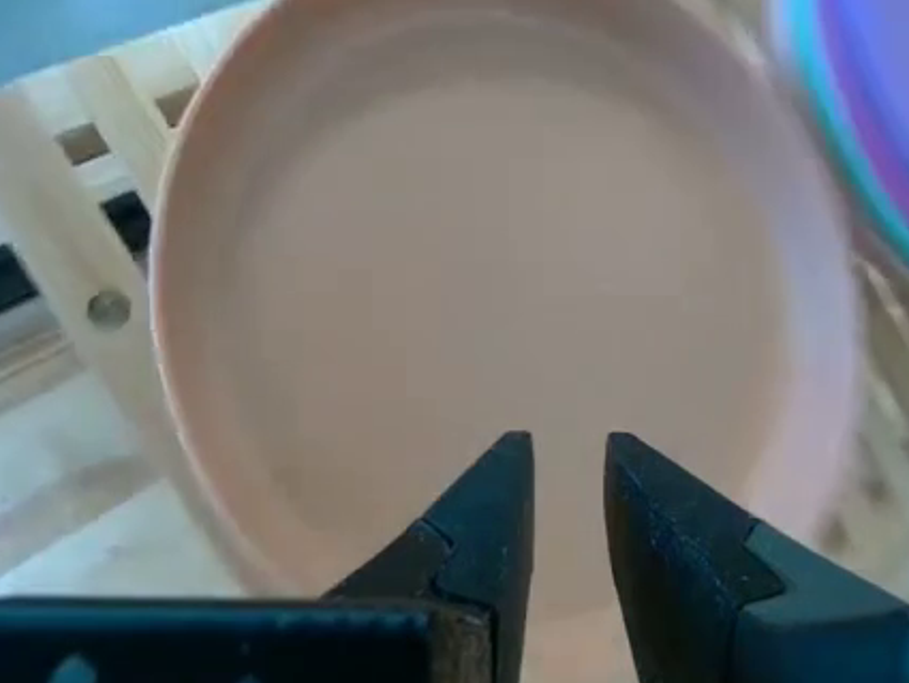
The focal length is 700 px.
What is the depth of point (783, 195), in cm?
20.8
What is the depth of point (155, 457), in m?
0.156
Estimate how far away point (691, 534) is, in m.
0.072
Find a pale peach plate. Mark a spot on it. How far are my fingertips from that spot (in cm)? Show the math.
Where the fingertips would meet: at (577, 465), depth ≈ 11.0 cm
Pale peach plate: at (497, 234), depth ≈ 18.9 cm
Forward = object depth - fingertip depth = 18.9 - 11.0 = 7.9 cm
Right of the fingertips ≈ -1.5 cm
Down from the fingertips ≈ -4.9 cm
Distance = √(forward² + right² + down²) = √(7.9² + (-1.5)² + (-4.9)²) = 9.4 cm
